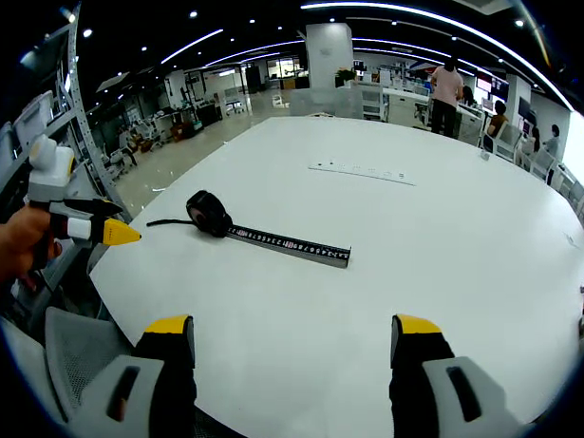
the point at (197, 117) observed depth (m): 4.3
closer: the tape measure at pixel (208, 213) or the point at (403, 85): tape measure at pixel (208, 213)
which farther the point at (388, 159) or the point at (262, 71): point at (262, 71)
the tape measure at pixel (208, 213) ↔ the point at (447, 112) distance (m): 3.1
